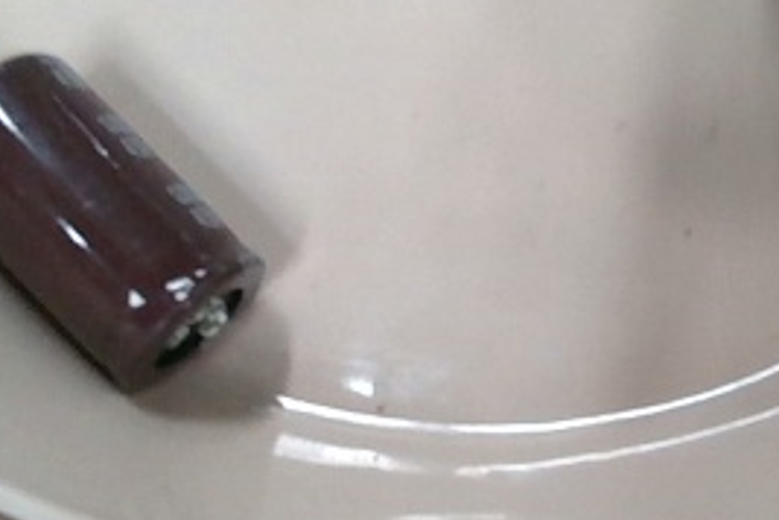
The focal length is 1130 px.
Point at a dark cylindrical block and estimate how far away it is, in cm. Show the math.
Position in the image: (27, 156)
Edges: (17, 283), (151, 149)
Span in pixels = √((151 - 17)² + (283 - 149)²) = 190 px
True span ≈ 3.2 cm
Depth = focal length · true span / span in pixels = 1130 · 3.2 / 190 = 19.0 cm
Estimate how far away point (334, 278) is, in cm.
19.8
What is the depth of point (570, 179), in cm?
19.8
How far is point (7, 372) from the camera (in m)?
0.172
